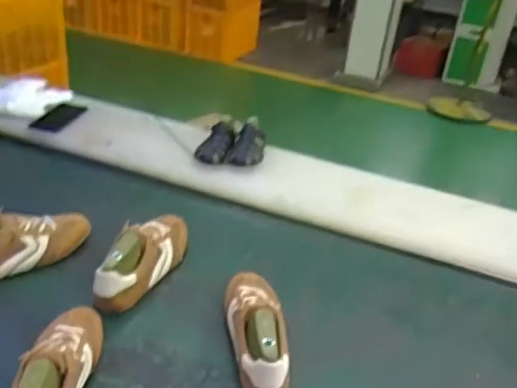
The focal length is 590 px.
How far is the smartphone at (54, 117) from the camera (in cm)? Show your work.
Edge pixels: (28, 126), (87, 108)
True size across the view ~ 15.1 cm
Size in pixels = sqrt((87 - 28)**2 + (126 - 108)**2) = 62 px
Depth = focal length * true size / size in pixels = 590 * 15.1 / 62 = 143.7 cm
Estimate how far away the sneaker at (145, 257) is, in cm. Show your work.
Edge pixels: (94, 303), (184, 221)
True size across the view ~ 21.0 cm
Size in pixels = sqrt((184 - 94)**2 + (303 - 221)**2) = 122 px
Depth = focal length * true size / size in pixels = 590 * 21.0 / 122 = 101.6 cm
